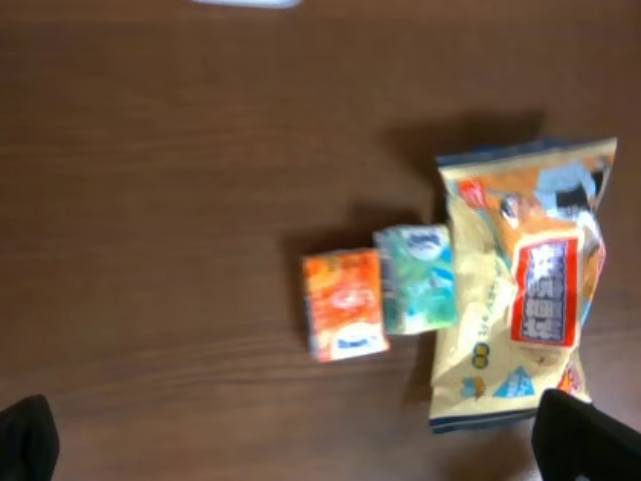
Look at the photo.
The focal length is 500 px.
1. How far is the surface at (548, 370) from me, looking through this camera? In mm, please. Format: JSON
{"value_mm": 353}
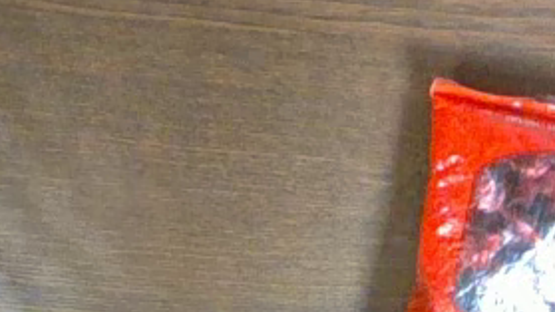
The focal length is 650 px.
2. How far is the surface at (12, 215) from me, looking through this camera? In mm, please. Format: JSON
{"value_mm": 295}
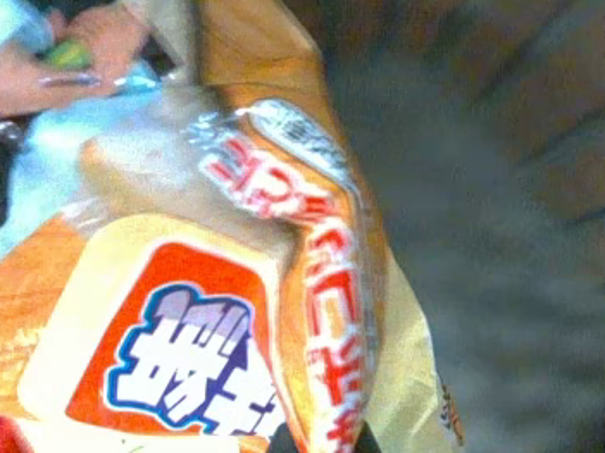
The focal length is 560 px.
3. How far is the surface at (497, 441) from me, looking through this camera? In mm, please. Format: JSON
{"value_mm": 239}
